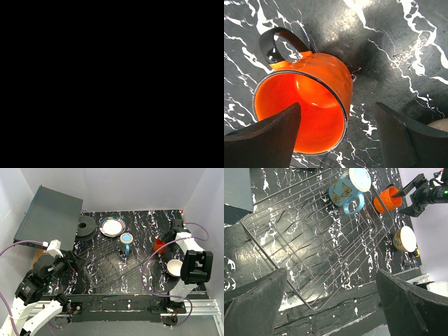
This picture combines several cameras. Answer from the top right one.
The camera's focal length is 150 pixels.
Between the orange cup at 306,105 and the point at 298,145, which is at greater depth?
the orange cup at 306,105
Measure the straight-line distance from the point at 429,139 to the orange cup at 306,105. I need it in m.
0.162 m
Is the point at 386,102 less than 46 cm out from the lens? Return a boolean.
true
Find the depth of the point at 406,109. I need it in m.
0.203 m
